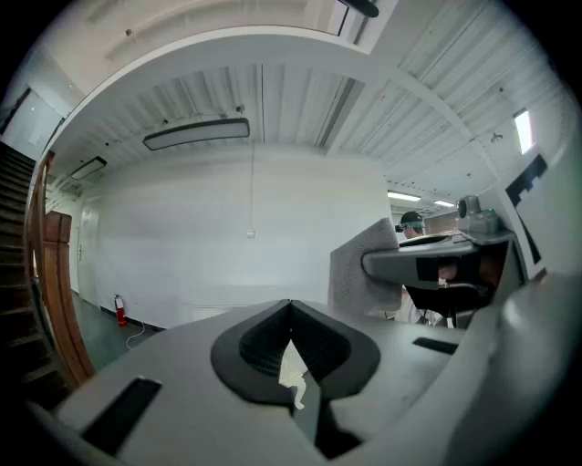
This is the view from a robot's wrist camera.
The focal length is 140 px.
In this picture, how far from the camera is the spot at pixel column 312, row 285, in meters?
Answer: roughly 1.519 m
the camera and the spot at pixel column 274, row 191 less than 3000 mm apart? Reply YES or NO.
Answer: YES
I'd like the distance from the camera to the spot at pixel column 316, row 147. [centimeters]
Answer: roughly 178.5 cm
